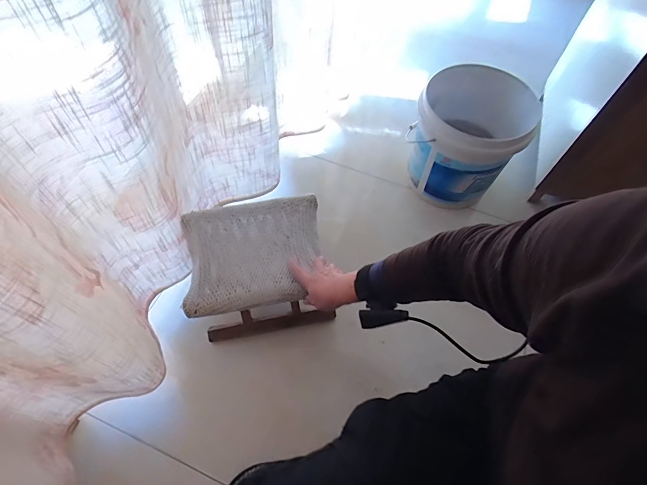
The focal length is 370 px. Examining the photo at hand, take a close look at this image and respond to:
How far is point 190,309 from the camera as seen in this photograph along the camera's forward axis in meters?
0.655

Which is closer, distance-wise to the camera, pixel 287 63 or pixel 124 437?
pixel 124 437

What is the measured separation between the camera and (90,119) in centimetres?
44.2

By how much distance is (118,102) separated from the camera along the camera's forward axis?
1.486 feet

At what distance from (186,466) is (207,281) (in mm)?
338

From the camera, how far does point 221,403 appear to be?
0.747 m

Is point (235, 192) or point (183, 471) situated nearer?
point (183, 471)

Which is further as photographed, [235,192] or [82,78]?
[235,192]

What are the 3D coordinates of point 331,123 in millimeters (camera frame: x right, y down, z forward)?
(23, -340, 1066)

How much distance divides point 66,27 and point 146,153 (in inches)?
7.43

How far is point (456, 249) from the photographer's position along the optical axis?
440 millimetres

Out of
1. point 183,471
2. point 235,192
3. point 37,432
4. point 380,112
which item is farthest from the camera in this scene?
point 380,112

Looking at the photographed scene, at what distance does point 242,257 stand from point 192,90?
0.310 m

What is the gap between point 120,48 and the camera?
433 millimetres

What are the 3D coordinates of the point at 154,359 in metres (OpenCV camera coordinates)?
(-0.300, 0.207, 0.662)

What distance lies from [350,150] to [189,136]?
481 millimetres

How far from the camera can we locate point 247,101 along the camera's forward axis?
0.707 m

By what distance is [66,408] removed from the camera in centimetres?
62.1

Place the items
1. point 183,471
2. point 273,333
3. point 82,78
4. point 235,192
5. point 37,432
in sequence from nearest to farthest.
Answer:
point 82,78, point 37,432, point 183,471, point 273,333, point 235,192

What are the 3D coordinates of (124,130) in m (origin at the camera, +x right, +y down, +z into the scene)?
(-0.256, -0.144, 0.480)

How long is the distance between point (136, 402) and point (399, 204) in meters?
0.789

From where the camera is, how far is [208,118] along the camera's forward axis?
709mm

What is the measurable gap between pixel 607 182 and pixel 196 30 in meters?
0.974
